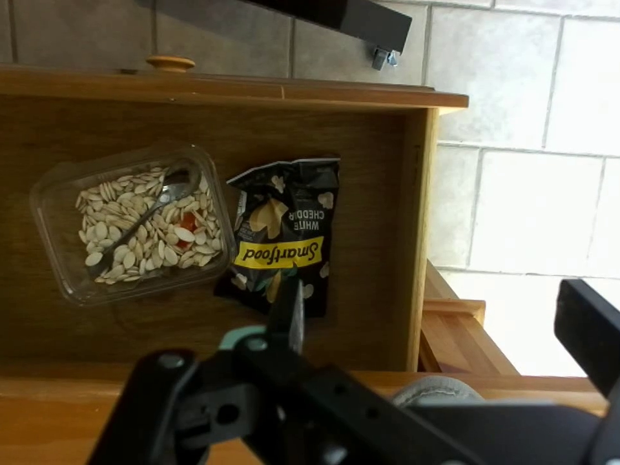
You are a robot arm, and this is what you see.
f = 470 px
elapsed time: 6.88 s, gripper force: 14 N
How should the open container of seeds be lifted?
Keep it level, avoid spilling
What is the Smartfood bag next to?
The clear container of seeds
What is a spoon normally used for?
It is used for scooping, stirring or eating food.
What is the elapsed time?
6.88 s
I want to know how far the point seen at 436,386 is from the surface at 179,274.
0.313 meters
Check: the point seen at 436,386 nearer than 0.59 meters to camera?
Yep
